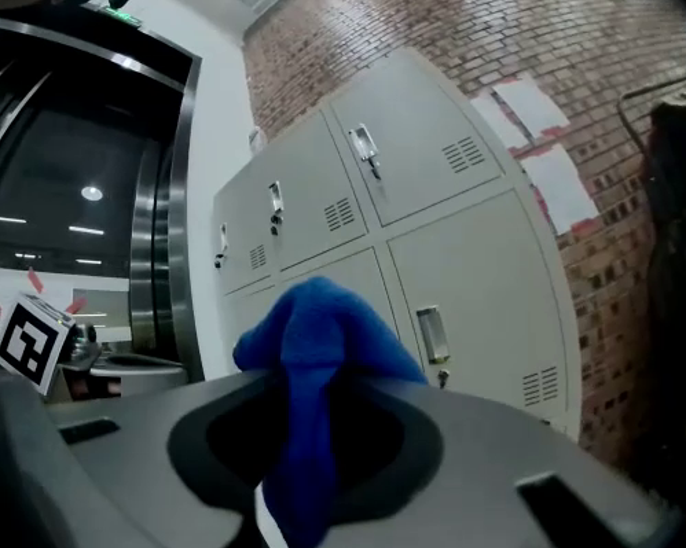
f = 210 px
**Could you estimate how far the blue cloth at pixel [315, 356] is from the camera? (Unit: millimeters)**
89 mm

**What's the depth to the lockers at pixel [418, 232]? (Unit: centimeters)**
39.2 cm

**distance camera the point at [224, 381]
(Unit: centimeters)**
7.2 cm

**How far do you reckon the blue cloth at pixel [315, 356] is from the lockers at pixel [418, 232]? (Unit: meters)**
0.361 m

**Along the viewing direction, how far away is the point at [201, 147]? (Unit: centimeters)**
79.8 cm

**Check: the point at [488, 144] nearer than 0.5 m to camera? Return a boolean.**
true

